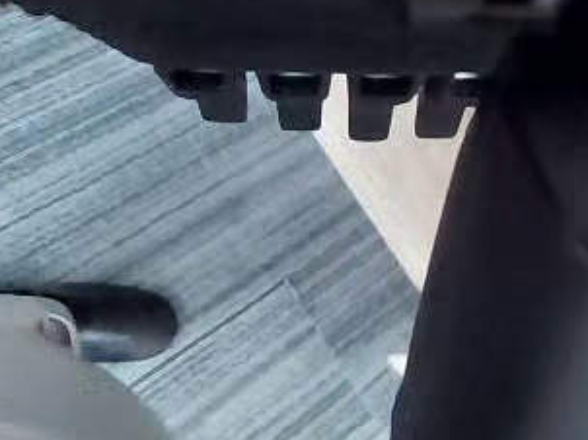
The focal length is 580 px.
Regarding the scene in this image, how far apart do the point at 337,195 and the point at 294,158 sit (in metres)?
0.06

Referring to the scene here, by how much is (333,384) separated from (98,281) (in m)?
0.24

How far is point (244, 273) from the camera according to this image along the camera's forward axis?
0.58m

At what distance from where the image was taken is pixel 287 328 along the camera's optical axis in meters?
0.58

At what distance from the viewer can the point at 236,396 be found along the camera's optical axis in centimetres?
55.9

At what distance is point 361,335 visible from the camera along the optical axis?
59.1 cm

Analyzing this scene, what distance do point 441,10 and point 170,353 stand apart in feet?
1.77

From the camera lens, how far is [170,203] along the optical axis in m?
0.57

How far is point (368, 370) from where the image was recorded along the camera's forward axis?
0.59 m

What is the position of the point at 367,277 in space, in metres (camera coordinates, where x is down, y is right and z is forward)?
(0.059, 0.076, 0.601)

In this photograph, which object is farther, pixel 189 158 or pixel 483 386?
pixel 189 158

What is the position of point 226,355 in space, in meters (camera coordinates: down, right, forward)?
(0.128, -0.063, 0.563)

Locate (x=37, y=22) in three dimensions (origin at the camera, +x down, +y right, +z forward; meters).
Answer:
(-0.187, -0.239, 0.567)

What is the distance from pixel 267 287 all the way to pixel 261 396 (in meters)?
0.10

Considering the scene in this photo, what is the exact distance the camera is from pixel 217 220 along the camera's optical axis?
57.8 centimetres

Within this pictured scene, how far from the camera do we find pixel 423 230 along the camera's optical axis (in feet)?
1.86

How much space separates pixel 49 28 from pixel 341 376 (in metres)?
0.44

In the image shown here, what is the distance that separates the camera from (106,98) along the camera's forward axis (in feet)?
1.88

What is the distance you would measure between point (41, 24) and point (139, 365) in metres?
0.33

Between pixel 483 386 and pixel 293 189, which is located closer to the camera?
pixel 483 386
